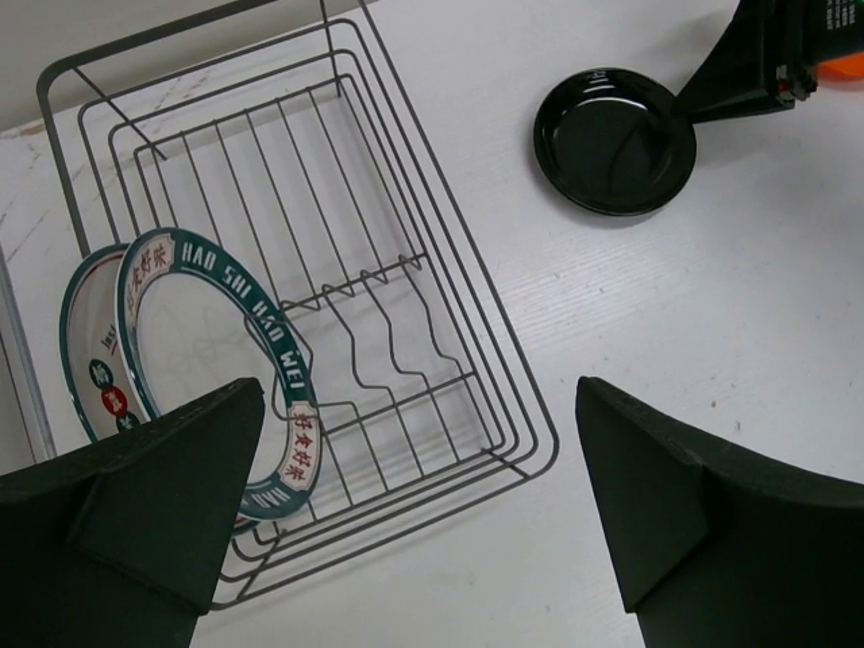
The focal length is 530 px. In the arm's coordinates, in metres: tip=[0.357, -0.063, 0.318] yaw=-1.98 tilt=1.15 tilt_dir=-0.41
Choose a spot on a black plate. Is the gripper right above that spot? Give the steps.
Black plate: at (613, 149)
Spot straight below the gripper: (430, 442)
Error right in the picture: about 0.173 m
Error up in the picture: about 0.266 m
Picture right, in the arm's axes = (cos(yaw), sin(yaw)) = (cos(-1.98), sin(-1.98)) = (-0.398, -0.917)
Picture up, in the arm's axes = (-sin(yaw), cos(yaw)) = (0.917, -0.398)
Move = error right * picture right + error up * picture up = 0.173 * (-0.398, -0.917) + 0.266 * (0.917, -0.398) = (0.175, -0.265) m
Target = tip + move = (0.357, -0.063) + (0.175, -0.265) = (0.532, -0.328) m
Length of the move = sqrt(0.175^2 + (-0.265)^2) = 0.318 m
Lined up (within 0.02 m)? 0.318 >= 0.02, so no
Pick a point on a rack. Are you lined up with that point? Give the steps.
Rack: at (284, 147)
Spot straight below the gripper: (430, 442)
Error right in the picture: about -0.135 m
Error up in the picture: about 0.268 m
Picture right, in the arm's axes = (cos(yaw), sin(yaw)) = (cos(-1.98), sin(-1.98)) = (-0.398, -0.917)
Picture up, in the arm's axes = (-sin(yaw), cos(yaw)) = (0.917, -0.398)
Move = error right * picture right + error up * picture up = -0.135 * (-0.398, -0.917) + 0.268 * (0.917, -0.398) = (0.299, 0.017) m
Target = tip + move = (0.357, -0.063) + (0.299, 0.017) = (0.656, -0.046) m
Length of the move = sqrt(0.299^2 + 0.017^2) = 0.299 m
Lined up (within 0.02 m)? 0.299 >= 0.02, so no
